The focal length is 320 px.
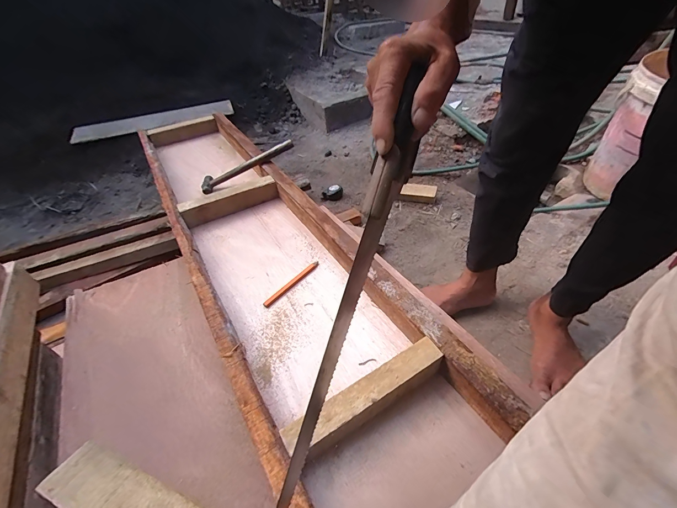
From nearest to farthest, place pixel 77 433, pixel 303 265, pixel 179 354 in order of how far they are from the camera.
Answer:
pixel 77 433 < pixel 179 354 < pixel 303 265

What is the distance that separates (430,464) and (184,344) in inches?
17.08

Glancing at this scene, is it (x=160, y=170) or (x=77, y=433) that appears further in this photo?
(x=160, y=170)

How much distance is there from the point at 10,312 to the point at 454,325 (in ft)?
2.42

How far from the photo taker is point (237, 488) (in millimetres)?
400

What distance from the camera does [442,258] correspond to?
0.92 meters

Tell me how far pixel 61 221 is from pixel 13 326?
0.96m

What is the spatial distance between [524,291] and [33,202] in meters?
1.85

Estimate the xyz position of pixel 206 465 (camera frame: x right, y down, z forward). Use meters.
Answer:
(-0.177, 0.283, 0.423)

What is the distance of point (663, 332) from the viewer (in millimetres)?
161

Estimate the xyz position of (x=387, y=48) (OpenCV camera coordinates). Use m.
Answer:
(0.042, -0.176, 0.270)

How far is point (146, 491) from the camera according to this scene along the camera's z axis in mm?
314

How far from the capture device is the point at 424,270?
35.23 inches

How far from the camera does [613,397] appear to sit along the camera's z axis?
16.8 cm

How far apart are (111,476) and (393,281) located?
1.446ft

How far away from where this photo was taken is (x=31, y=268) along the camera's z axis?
0.92 m

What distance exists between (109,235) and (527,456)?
46.83 inches

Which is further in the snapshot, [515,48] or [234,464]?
[515,48]

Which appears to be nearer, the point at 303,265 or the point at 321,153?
the point at 303,265

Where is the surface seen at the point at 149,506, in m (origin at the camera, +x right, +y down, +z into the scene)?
(-0.182, 0.242, 0.303)

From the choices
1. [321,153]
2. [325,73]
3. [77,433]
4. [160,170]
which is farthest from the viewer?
[325,73]

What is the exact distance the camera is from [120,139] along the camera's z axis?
1.58 m

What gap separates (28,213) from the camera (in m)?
1.28
